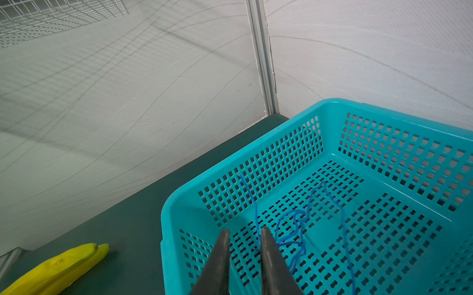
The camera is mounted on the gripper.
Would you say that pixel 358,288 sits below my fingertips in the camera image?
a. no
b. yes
b. yes
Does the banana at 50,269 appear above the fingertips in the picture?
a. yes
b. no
b. no
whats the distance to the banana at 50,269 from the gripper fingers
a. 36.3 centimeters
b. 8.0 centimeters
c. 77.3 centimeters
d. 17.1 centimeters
a. 36.3 centimeters
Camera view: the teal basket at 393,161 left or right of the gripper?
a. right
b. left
a. right
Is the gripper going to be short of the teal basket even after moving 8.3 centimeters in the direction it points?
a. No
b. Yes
b. Yes
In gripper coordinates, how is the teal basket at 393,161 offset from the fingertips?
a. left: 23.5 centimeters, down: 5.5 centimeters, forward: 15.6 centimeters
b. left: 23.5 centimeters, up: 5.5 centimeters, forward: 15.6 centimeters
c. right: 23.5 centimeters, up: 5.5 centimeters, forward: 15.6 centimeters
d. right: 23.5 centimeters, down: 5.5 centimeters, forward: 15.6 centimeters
d. right: 23.5 centimeters, down: 5.5 centimeters, forward: 15.6 centimeters
